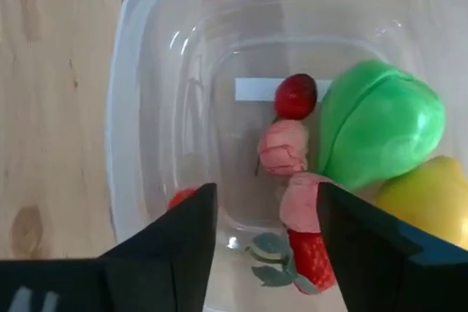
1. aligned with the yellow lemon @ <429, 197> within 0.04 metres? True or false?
False.
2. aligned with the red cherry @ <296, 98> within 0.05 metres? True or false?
True.
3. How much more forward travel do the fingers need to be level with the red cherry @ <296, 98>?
Around 0.040 metres.
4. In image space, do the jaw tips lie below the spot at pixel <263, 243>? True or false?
False.
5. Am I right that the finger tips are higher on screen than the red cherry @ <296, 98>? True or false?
False.
